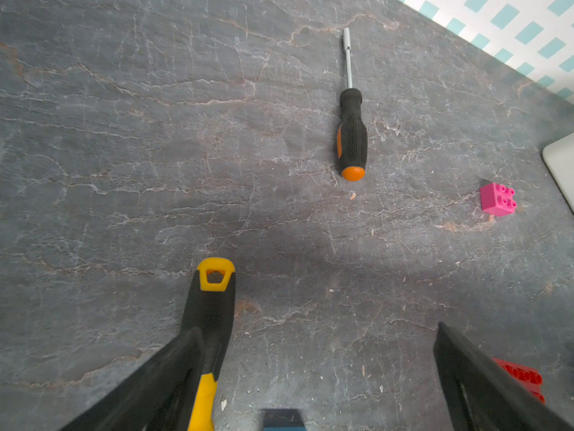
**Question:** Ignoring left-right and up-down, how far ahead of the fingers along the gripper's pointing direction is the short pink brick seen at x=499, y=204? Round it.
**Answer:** 20 cm

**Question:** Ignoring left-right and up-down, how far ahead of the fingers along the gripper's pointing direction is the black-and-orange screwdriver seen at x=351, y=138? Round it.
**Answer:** 17 cm

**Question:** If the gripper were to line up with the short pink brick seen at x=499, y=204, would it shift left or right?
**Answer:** right

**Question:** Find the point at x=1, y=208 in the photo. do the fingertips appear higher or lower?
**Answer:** lower

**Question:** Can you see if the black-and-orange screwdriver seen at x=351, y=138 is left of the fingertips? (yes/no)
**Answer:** no

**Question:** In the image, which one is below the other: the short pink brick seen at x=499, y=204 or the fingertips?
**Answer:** the fingertips

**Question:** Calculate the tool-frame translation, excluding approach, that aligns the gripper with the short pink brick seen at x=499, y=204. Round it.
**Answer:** right 23 cm, then down 4 cm

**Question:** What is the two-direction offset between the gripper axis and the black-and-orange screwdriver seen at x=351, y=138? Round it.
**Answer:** right 4 cm, then up 4 cm

